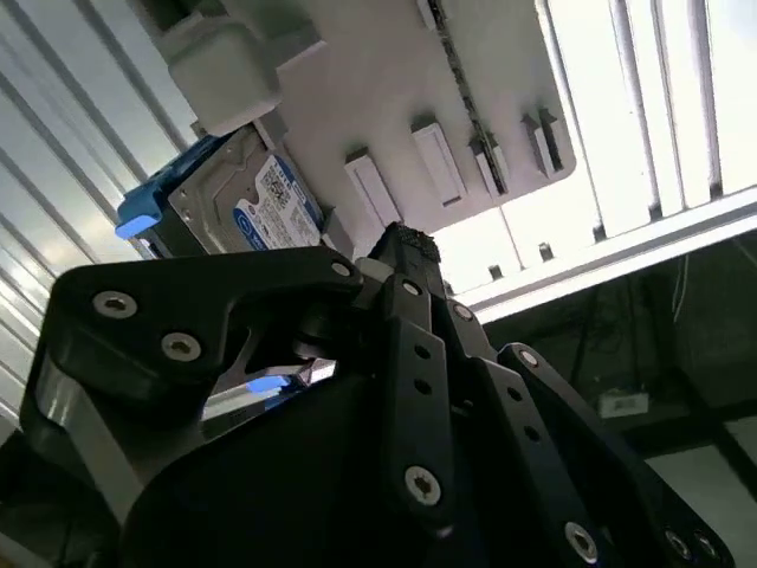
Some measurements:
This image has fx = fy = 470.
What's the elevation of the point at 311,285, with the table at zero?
226 millimetres

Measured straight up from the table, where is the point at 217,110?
145 millimetres

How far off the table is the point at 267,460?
270 millimetres

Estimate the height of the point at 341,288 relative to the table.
223 millimetres

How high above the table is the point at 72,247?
0 millimetres

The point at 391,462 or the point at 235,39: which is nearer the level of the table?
The point at 235,39

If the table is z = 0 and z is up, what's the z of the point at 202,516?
281 millimetres

